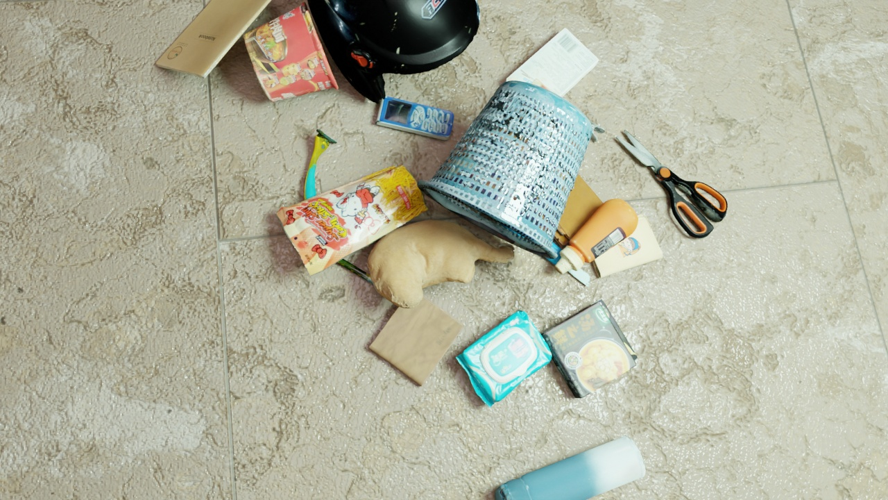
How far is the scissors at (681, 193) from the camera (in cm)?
109.1
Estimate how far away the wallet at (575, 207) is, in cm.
104.7
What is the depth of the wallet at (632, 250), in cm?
104.6
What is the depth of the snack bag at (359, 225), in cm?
96.7
